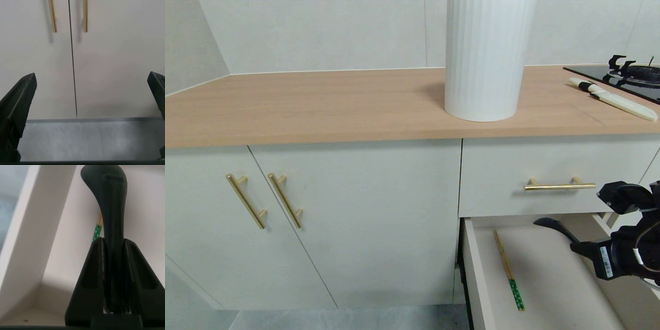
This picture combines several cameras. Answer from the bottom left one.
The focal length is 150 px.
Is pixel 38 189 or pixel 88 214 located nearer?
pixel 38 189

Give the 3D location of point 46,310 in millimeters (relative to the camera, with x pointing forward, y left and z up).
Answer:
(377, 85, -152)

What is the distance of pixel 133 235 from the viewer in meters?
0.352

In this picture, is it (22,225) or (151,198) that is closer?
(22,225)

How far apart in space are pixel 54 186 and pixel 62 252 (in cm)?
15.3

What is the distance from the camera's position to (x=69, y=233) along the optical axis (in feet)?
1.252

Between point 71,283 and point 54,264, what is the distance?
2.56 inches

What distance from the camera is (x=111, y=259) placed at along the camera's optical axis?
0.364 feet

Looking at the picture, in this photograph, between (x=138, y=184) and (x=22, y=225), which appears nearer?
(x=22, y=225)

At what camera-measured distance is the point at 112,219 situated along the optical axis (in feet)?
0.398

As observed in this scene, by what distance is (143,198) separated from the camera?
0.363 m

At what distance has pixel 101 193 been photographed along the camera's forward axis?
0.127 metres

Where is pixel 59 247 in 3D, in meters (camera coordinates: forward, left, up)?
(0.383, 0.056, -0.001)

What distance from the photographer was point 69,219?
38.5cm

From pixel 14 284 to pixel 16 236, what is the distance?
0.294ft

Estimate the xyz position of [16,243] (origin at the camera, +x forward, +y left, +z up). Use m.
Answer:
(0.254, 0.104, 0.007)

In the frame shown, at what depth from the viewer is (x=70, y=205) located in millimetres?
387

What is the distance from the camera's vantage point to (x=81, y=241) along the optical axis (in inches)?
14.75

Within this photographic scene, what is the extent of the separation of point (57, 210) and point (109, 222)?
262mm

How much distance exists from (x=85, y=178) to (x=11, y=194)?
0.499 m

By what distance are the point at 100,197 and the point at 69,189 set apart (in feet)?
0.933
